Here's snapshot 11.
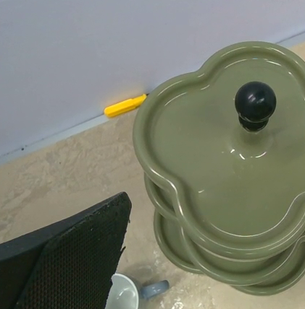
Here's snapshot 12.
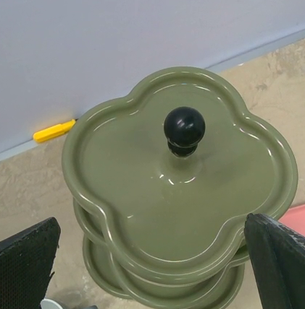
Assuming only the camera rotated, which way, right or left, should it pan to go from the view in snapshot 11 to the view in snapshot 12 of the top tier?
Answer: right
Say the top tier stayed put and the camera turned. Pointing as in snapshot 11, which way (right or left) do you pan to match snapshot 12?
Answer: right
